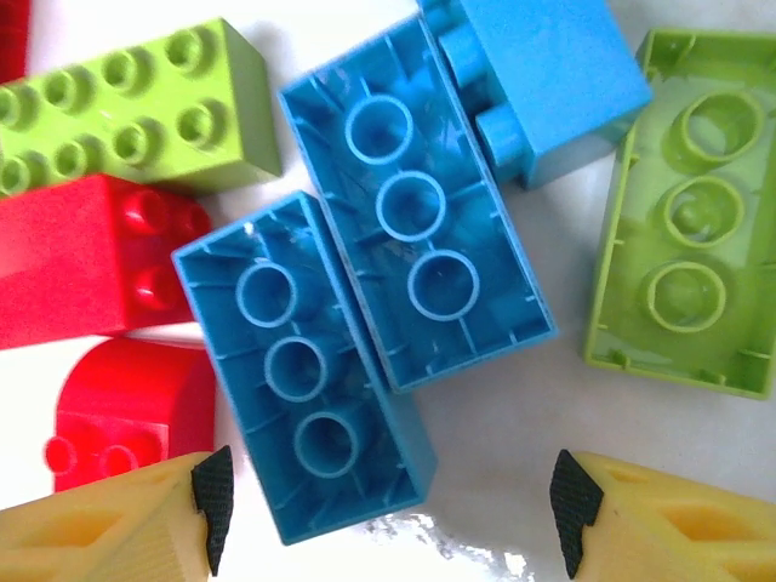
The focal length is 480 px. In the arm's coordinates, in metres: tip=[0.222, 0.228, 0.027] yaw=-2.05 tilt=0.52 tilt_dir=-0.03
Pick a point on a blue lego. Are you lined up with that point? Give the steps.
Blue lego: at (337, 445)
Spot straight below the gripper: (392, 474)
Error right in the picture ≈ -0.014 m
Error up in the picture ≈ 0.003 m
Picture right, in the arm's axes = (cos(yaw), sin(yaw)) = (cos(-2.05), sin(-2.05)) = (-0.461, -0.887)
Picture up, in the arm's axes = (-sin(yaw), cos(yaw)) = (0.887, -0.461)
Move = error right × picture right + error up × picture up = -0.014 × (-0.461, -0.887) + 0.003 × (0.887, -0.461) = (0.009, 0.011) m
Target = tip + move = (0.222, 0.228) + (0.009, 0.011) = (0.231, 0.239) m
Distance to move = √(0.009² + 0.011²) = 0.014 m
Lined up (within 0.02 m)? 0.014 < 0.02, so yes
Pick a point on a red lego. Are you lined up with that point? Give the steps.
Red lego: at (136, 406)
Spot straight below the gripper: (392, 474)
Error right in the picture ≈ -0.060 m
Error up in the picture ≈ 0.012 m
Picture right, in the arm's axes = (cos(yaw), sin(yaw)) = (cos(-2.05), sin(-2.05)) = (-0.461, -0.887)
Picture up, in the arm's axes = (-sin(yaw), cos(yaw)) = (0.887, -0.461)
Move = error right × picture right + error up × picture up = -0.060 × (-0.461, -0.887) + 0.012 × (0.887, -0.461) = (0.038, 0.048) m
Target = tip + move = (0.222, 0.228) + (0.038, 0.048) = (0.260, 0.276) m
Distance to move = √(0.038² + 0.048²) = 0.061 m
Lined up (within 0.02 m)? 0.061 ≥ 0.02, so no
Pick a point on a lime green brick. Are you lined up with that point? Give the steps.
Lime green brick: at (171, 109)
Spot straight below the gripper: (392, 474)
Error right in the picture ≈ -0.048 m
Error up in the picture ≈ 0.077 m
Picture right, in the arm's axes = (cos(yaw), sin(yaw)) = (cos(-2.05), sin(-2.05)) = (-0.461, -0.887)
Picture up, in the arm's axes = (-sin(yaw), cos(yaw)) = (0.887, -0.461)
Move = error right × picture right + error up × picture up = -0.048 × (-0.461, -0.887) + 0.077 × (0.887, -0.461) = (0.090, 0.007) m
Target = tip + move = (0.222, 0.228) + (0.090, 0.007) = (0.312, 0.235) m
Distance to move = √(0.090² + 0.007²) = 0.090 m
Lined up (within 0.02 m)? 0.090 ≥ 0.02, so no
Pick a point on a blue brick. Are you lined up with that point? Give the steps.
Blue brick: at (553, 87)
Spot straight below the gripper: (392, 474)
Error right in the picture ≈ 0.030 m
Error up in the picture ≈ 0.068 m
Picture right, in the arm's axes = (cos(yaw), sin(yaw)) = (cos(-2.05), sin(-2.05)) = (-0.461, -0.887)
Picture up, in the arm's axes = (-sin(yaw), cos(yaw)) = (0.887, -0.461)
Move = error right × picture right + error up × picture up = 0.030 × (-0.461, -0.887) + 0.068 × (0.887, -0.461) = (0.046, -0.058) m
Target = tip + move = (0.222, 0.228) + (0.046, -0.058) = (0.268, 0.170) m
Distance to move = √(0.046² + (-0.058)²) = 0.074 m
Lined up (within 0.02 m)? 0.074 ≥ 0.02, so no
